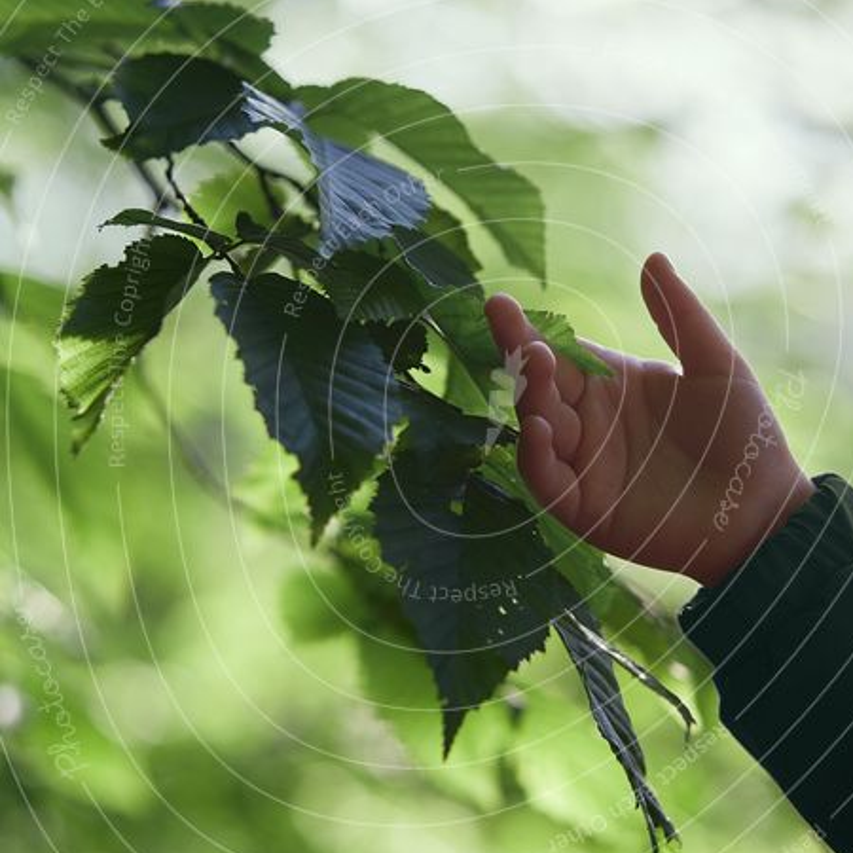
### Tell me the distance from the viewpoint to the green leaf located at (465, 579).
0.547 m

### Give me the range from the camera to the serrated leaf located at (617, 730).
0.553 m

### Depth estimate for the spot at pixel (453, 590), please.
0.543 m

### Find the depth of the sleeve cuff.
0.723 m

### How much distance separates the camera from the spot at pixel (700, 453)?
0.749 m

